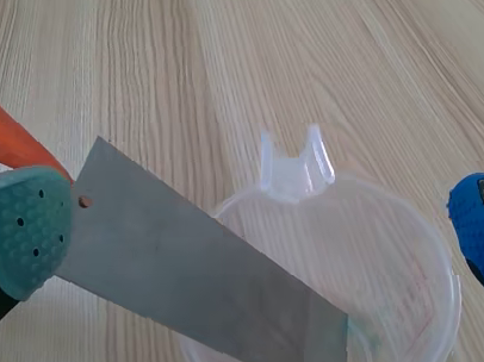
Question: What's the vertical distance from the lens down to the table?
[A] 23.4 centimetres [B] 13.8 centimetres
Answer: A

